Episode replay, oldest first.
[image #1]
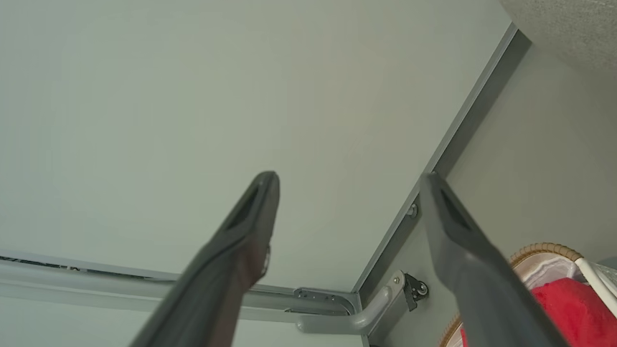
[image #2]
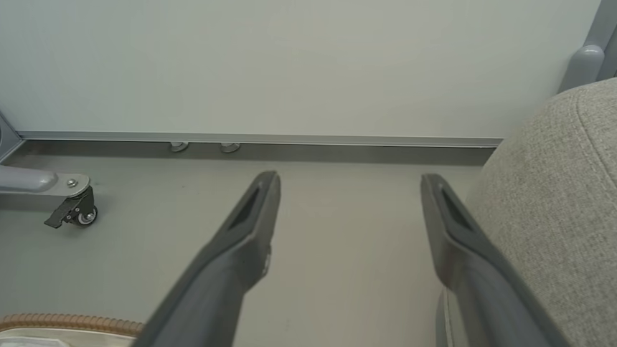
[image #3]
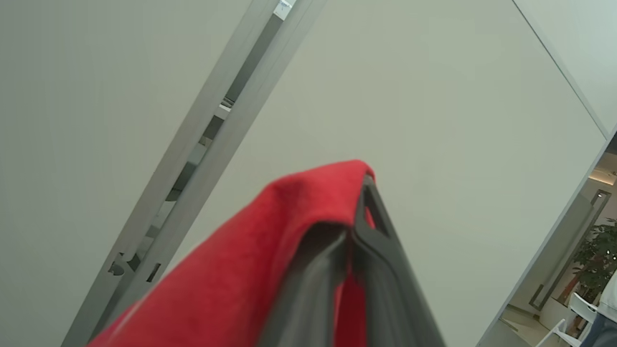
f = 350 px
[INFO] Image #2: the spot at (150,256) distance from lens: 549mm
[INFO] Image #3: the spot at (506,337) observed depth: 3170mm
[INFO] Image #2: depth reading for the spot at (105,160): 722mm
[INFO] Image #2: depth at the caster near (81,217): 584mm
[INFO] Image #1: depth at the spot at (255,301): 890mm
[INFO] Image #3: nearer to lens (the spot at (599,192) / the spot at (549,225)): The spot at (549,225)
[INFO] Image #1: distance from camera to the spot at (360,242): 872mm
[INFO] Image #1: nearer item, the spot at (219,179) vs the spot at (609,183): The spot at (609,183)
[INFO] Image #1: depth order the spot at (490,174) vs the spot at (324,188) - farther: The spot at (324,188)
